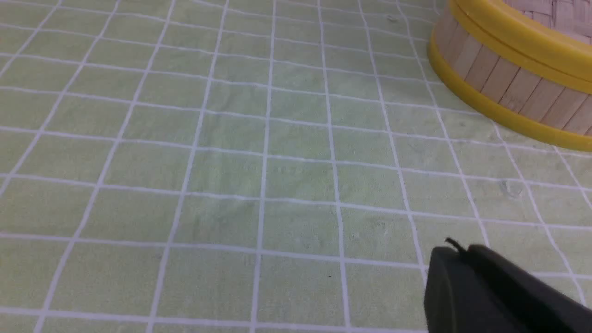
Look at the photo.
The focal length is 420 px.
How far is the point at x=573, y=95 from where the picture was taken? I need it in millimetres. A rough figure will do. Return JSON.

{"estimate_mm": 318}

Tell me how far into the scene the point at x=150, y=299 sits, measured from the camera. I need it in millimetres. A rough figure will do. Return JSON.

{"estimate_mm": 202}

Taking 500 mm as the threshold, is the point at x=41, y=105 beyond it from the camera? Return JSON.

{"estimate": false}

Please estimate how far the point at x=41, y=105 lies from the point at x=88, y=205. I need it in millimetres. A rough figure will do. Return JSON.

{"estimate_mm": 96}

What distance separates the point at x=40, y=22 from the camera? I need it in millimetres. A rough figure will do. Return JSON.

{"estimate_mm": 346}

